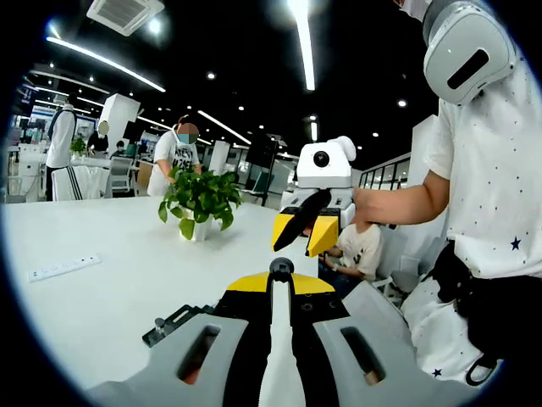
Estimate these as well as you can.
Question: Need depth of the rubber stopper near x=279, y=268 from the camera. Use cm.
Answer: 12 cm.

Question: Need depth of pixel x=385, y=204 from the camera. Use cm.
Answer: 29 cm.

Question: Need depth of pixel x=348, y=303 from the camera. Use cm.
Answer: 33 cm.

